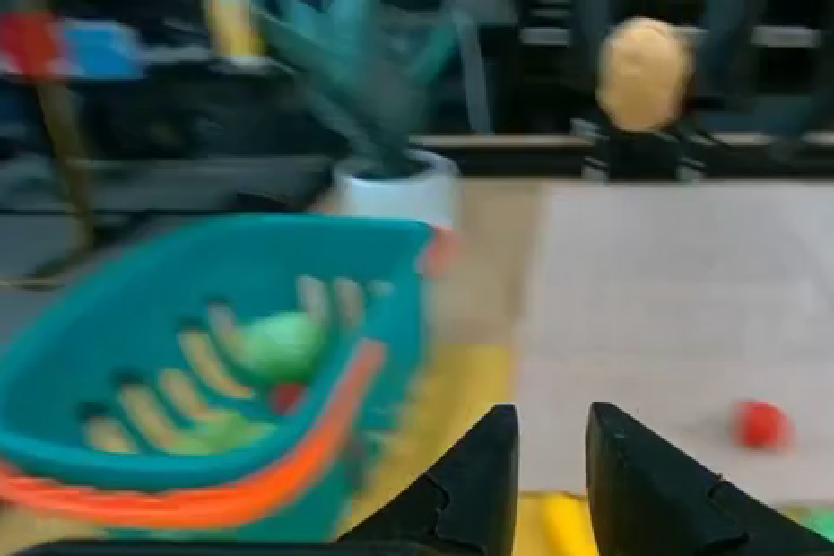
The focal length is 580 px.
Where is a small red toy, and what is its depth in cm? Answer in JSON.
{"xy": [764, 431], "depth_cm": 30.5}
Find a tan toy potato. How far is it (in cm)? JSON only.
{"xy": [644, 54], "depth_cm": 29.1}
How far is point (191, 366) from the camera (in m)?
0.349
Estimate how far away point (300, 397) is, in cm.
33.9
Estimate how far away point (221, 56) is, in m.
1.846
